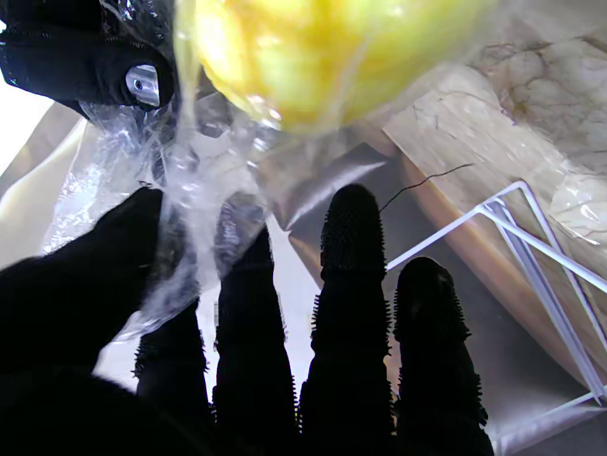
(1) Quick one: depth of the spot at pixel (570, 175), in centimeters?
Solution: 18.7 centimeters.
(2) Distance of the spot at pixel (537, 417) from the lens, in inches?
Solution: 15.6 inches.
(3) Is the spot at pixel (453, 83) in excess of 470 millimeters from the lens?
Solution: No.
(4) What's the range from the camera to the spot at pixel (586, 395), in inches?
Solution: 15.3 inches.
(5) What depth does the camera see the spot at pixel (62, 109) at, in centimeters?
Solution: 92.3 centimeters.
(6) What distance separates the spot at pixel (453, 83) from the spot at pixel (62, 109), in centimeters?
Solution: 106.7 centimeters.
